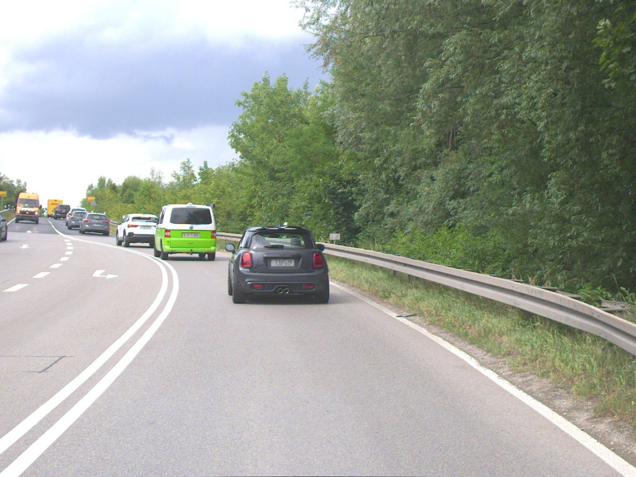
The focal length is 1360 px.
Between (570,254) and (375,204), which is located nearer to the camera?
(570,254)

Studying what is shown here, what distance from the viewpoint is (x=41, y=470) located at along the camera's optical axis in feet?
26.9

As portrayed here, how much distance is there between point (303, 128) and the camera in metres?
59.9

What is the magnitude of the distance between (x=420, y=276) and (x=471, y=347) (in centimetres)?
1191

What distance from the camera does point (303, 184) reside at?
58848 mm

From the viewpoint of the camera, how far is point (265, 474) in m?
8.14

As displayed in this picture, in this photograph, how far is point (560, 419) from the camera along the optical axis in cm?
1043

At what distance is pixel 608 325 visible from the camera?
41.3 ft

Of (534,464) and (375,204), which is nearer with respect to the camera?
(534,464)

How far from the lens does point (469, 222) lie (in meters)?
37.2

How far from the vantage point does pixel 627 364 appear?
1199cm

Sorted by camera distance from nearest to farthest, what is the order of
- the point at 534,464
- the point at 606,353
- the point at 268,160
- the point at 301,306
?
the point at 534,464 → the point at 606,353 → the point at 301,306 → the point at 268,160

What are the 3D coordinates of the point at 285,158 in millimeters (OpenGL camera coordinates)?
(-1404, 3403, -58166)

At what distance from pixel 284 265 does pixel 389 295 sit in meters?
3.55

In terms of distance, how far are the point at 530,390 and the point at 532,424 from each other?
2026 mm

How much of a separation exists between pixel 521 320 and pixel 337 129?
37272 mm

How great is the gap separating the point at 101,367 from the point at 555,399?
492cm

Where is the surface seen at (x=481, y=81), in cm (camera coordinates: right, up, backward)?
(268, 256, -2242)

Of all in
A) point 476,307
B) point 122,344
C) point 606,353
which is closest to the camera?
point 606,353

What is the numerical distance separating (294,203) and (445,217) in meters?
18.8

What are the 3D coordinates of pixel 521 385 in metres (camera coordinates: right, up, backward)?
(1.88, -1.35, -12.63)

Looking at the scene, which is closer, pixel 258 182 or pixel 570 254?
pixel 570 254

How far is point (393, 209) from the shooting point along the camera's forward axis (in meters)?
44.9
